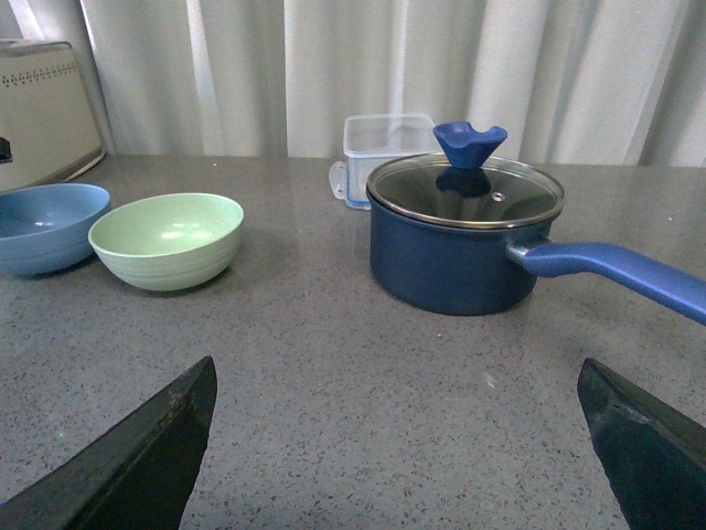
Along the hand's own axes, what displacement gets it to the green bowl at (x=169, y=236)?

0.205 meters to the left, then 0.133 meters down, then 0.344 meters forward.

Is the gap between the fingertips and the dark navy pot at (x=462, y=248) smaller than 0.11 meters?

No.

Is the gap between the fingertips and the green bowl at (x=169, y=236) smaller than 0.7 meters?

Yes.

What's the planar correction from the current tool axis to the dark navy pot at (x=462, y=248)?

0.075 meters to the right, then 0.085 meters down.

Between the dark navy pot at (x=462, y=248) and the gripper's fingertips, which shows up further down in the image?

The gripper's fingertips.

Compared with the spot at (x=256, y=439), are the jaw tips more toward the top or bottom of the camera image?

Top.

